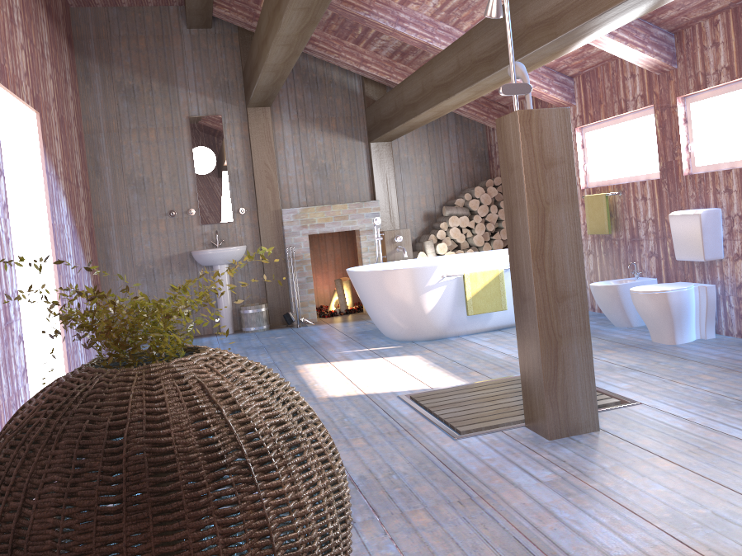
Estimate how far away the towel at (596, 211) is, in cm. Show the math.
Endpoints: (596, 193), (599, 234)
Actual span ≈ 36.7 cm
Span in the image = sqrt((599 - 596)^2 + (234 - 193)^2) = 41 px
Focal length ≈ 730 px
Depth = focal length * actual span / span in the image = 730 * 36.7 / 41 = 653.4 cm
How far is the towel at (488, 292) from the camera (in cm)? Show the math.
Endpoints: (482, 271), (486, 313)
Actual span ≈ 35.2 cm
Span in the image = sqrt((486 - 482)^2 + (313 - 271)^2) = 42 px
Depth = focal length * actual span / span in the image = 730 * 35.2 / 42 = 611.8 cm
